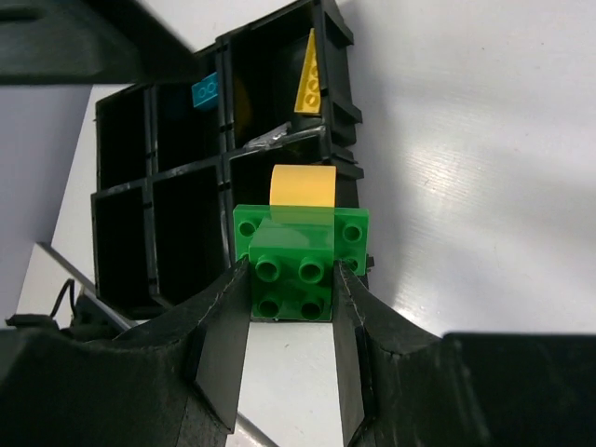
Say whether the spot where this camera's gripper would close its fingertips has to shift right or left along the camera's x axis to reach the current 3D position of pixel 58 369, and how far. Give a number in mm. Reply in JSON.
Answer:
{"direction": "left", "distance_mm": 21}

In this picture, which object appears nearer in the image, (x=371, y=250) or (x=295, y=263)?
(x=295, y=263)

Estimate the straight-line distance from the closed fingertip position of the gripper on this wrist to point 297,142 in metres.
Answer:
0.198

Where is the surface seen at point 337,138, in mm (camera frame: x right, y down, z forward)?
(31, -80, 349)

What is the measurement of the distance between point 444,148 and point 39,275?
763mm

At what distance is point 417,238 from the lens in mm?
349

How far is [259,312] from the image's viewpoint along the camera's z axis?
0.146 m

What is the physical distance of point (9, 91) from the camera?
1.988 feet

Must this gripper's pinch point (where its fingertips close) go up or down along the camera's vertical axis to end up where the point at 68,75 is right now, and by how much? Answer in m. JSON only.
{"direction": "up", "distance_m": 0.072}

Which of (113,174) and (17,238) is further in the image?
(17,238)

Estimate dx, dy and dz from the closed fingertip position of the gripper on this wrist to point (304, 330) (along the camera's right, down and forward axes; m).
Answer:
(0.005, 0.102, 0.257)

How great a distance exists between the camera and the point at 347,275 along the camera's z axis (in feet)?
0.401

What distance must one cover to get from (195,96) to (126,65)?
14.70 inches

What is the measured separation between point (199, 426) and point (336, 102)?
0.982 feet

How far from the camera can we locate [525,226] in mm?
304

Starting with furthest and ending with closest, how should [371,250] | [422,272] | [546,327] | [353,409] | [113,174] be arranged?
[113,174] → [371,250] → [422,272] → [546,327] → [353,409]

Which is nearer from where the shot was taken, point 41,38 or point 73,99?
point 41,38

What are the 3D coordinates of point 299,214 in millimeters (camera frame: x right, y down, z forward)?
(-3, -3, 174)

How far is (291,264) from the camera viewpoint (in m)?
0.141

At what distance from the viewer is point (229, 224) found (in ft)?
1.185

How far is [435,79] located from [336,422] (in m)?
0.361

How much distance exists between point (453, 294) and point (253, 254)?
0.250 m

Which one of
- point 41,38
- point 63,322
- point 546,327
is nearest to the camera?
point 41,38

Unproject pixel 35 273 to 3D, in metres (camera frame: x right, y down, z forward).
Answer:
(-0.532, 0.102, 0.713)

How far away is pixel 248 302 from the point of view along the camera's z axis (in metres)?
0.132

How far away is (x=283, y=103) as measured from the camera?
1.424 ft

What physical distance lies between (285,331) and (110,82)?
33.8 cm
